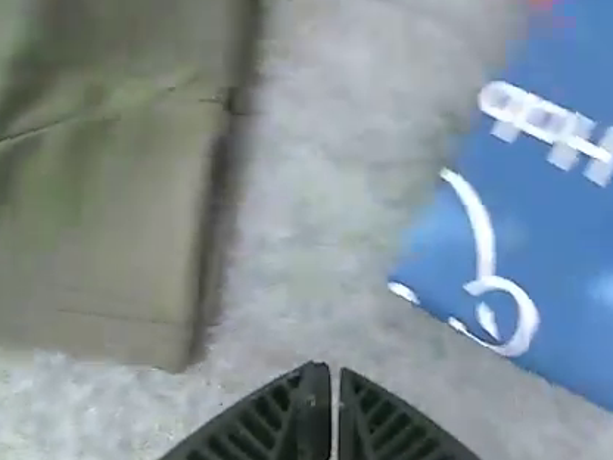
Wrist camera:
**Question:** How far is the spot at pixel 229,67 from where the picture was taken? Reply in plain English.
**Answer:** The z-distance from the camera to the spot at pixel 229,67 is 274 millimeters.

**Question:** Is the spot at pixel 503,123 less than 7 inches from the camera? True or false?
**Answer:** False

